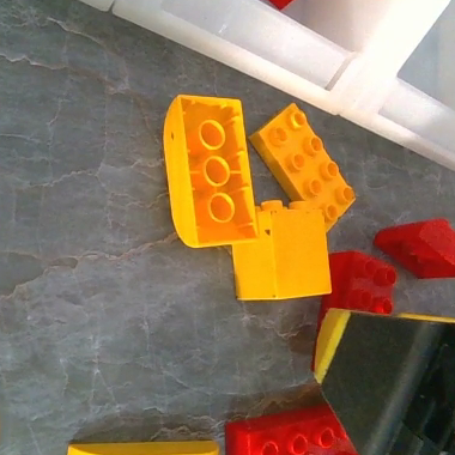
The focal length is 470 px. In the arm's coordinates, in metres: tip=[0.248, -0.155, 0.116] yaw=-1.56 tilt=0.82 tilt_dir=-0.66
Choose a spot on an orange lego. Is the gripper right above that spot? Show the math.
Orange lego: at (286, 141)
Where the gripper would land: (73, 360)
Gap right in the picture ≈ 0.097 m
Gap up in the picture ≈ 0.100 m
Picture right, in the arm's axes = (cos(yaw), sin(yaw)) = (cos(-1.56), sin(-1.56)) = (0.011, -1.000)
Picture up, in the arm's axes = (-sin(yaw), cos(yaw)) = (1.000, 0.011)
Move = gap right × picture right + gap up × picture up = 0.097 × (0.011, -1.000) + 0.100 × (1.000, 0.011) = (0.101, -0.096) m
Goal = tip + move = (0.248, -0.155) + (0.101, -0.096) = (0.349, -0.251) m
Distance to move = √(0.101² + (-0.096)²) = 0.139 m
Lined up (within 0.02 m)? 0.139 ≥ 0.02, so no
